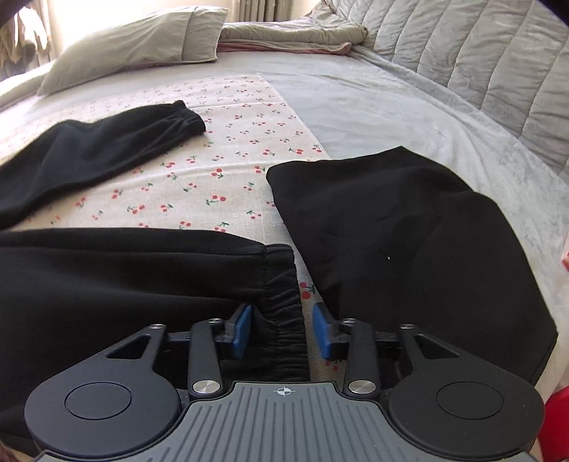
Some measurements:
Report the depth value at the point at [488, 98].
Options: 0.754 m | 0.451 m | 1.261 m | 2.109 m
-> 0.451 m
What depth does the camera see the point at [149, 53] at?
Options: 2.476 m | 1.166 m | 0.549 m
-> 0.549 m
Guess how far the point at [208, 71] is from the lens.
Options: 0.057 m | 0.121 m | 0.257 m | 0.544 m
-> 0.544 m
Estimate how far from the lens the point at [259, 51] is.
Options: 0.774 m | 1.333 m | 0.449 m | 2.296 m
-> 0.774 m
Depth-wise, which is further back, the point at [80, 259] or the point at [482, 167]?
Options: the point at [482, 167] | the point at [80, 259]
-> the point at [482, 167]
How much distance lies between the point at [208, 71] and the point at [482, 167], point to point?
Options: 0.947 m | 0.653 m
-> 0.653 m
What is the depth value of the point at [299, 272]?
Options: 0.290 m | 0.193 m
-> 0.193 m
